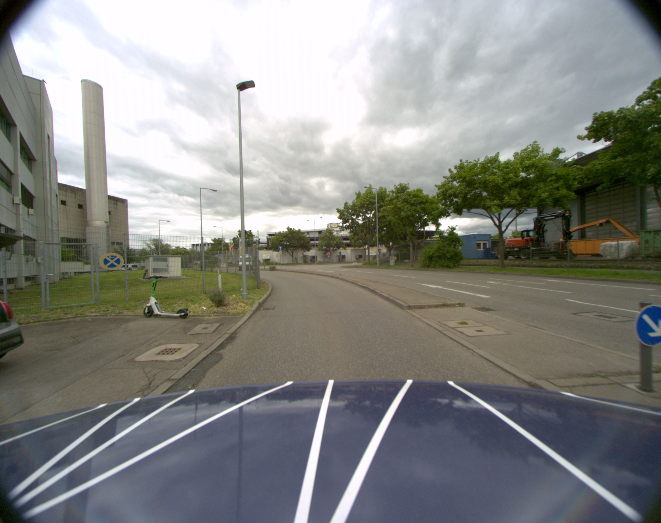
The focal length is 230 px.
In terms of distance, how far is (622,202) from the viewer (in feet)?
77.6

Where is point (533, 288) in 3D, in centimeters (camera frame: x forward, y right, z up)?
(1045, 907, -112)

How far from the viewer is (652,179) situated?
10.4 meters

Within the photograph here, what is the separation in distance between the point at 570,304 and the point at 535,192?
1193cm

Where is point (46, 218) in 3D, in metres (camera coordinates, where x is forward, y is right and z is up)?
(22.22, -27.37, 4.31)

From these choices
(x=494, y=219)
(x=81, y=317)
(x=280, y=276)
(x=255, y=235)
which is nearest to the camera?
(x=81, y=317)

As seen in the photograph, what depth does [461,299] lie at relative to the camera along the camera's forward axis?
28.6ft

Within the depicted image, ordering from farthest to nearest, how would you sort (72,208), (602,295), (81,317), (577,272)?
1. (72,208)
2. (577,272)
3. (602,295)
4. (81,317)

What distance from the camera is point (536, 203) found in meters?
14.9

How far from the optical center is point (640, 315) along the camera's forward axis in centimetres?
580

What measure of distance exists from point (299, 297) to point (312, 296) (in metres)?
0.57

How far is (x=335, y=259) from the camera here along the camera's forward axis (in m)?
76.3

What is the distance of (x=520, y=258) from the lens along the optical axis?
20627mm

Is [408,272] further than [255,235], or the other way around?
[255,235]

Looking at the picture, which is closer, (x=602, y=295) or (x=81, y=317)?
(x=81, y=317)

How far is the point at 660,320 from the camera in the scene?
5.47 meters

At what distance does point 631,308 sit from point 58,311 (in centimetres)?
1701

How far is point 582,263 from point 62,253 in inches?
1098

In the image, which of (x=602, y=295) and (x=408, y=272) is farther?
(x=408, y=272)

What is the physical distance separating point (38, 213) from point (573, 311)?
125ft

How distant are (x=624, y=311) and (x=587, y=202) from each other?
30.8 meters

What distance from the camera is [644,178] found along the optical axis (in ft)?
33.1

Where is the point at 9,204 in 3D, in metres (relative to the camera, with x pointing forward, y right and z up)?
(15.20, -21.13, 3.86)
